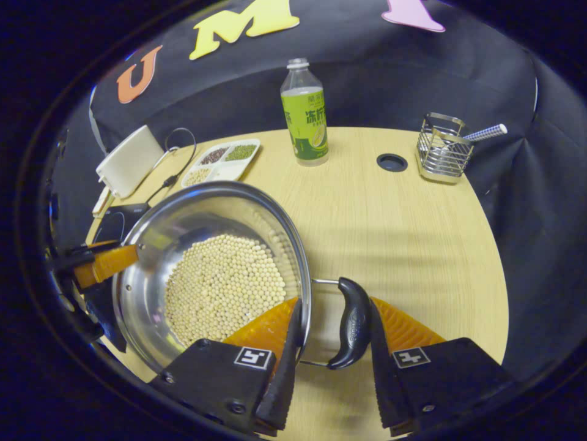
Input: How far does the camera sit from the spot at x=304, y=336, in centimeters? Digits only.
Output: 10.3
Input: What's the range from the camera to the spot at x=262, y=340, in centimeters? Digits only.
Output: 8.6
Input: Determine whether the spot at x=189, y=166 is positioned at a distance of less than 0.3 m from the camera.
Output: no
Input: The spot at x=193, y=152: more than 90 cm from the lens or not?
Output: no
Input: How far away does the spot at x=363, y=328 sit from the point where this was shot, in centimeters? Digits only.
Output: 10.1
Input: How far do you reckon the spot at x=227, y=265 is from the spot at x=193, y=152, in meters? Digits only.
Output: 0.418
